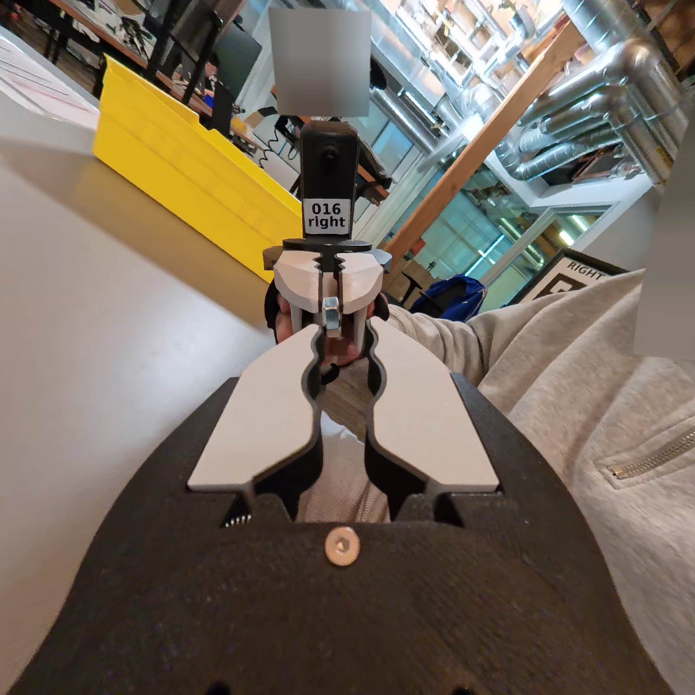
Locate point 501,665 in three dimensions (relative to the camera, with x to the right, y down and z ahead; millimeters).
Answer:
(20, 42, 38)

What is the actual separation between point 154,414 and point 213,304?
0.493ft

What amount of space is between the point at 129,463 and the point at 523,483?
0.160 meters

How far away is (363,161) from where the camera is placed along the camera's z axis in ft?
5.134

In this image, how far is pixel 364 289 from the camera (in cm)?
14.7

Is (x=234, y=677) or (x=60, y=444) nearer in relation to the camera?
(x=234, y=677)

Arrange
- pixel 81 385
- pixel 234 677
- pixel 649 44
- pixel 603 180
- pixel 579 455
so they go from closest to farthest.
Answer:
pixel 234 677, pixel 81 385, pixel 579 455, pixel 649 44, pixel 603 180

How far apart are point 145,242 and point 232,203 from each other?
0.410 ft

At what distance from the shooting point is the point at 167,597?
0.145 feet

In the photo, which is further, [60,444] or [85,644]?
[60,444]

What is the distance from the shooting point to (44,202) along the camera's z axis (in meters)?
0.236

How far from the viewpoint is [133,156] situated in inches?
13.85

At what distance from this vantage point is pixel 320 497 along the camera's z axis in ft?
0.643

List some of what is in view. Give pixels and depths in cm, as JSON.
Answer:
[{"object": "fastener", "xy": [331, 314], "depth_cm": 13.3}, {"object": "grey table", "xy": [94, 338], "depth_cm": 17.3}, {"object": "yellow bin", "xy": [169, 150], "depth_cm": 34.5}]

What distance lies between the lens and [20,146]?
10.77 inches

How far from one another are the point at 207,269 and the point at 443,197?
112.49 inches

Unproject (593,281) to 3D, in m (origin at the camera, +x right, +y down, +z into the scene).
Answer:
(0.669, -0.180, 0.794)

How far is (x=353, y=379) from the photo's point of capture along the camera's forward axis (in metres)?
0.337
